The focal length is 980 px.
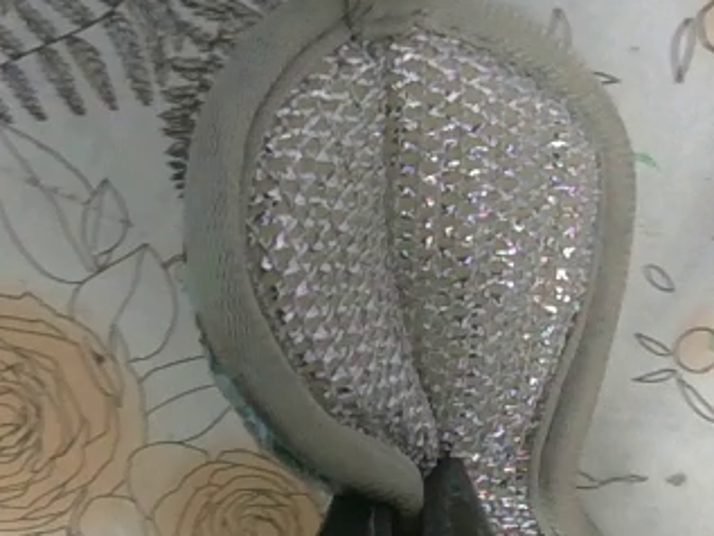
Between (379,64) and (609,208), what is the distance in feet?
0.135

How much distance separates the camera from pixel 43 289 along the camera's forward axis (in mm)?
150

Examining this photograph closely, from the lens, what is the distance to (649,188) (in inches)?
6.12

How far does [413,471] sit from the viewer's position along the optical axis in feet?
0.439

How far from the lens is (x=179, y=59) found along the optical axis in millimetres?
147

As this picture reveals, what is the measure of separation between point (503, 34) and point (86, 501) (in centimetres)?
9.6

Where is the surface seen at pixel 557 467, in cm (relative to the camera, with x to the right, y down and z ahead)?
(3.1, 3.1, 14.7)

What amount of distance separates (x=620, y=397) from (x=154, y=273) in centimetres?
7.8

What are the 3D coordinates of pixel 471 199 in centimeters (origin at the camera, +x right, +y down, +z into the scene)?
(1.6, -0.9, 13.8)

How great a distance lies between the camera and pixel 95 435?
154 mm

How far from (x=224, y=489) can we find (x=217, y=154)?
54 mm

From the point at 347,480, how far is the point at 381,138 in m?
0.048

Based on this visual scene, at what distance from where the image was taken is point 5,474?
0.153 meters

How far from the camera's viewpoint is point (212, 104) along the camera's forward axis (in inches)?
5.72

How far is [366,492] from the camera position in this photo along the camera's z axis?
12.5 centimetres

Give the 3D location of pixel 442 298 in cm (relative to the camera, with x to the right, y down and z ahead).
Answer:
(1.2, 0.4, 13.7)

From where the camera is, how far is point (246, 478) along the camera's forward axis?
15.7 centimetres

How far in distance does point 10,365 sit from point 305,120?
59 millimetres
